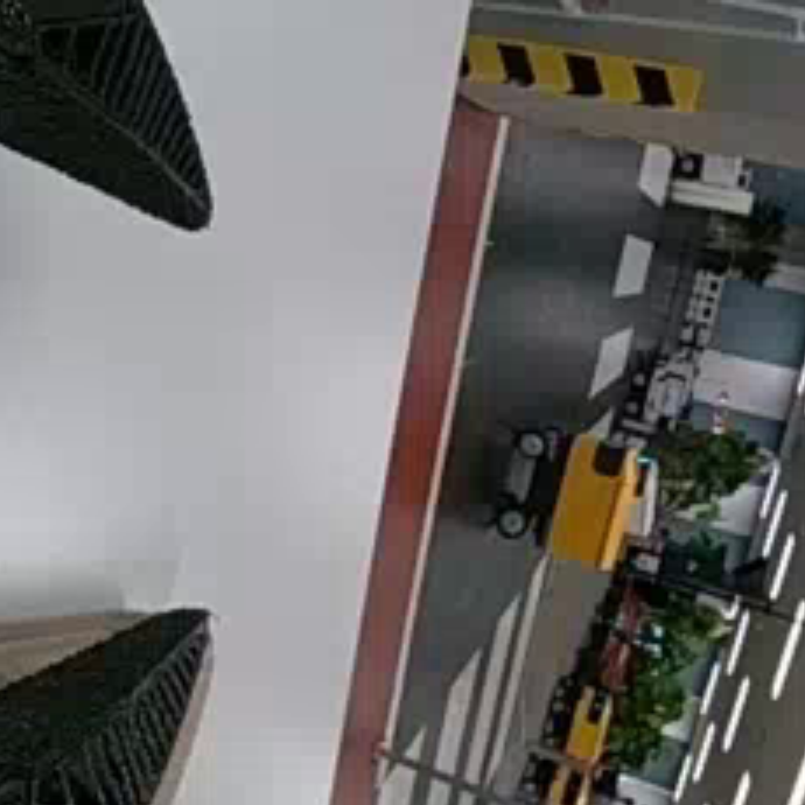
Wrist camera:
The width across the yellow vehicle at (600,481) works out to 0.38 metres.
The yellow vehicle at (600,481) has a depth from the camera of 4.36 metres.
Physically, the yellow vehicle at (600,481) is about 0.70 metres in length.
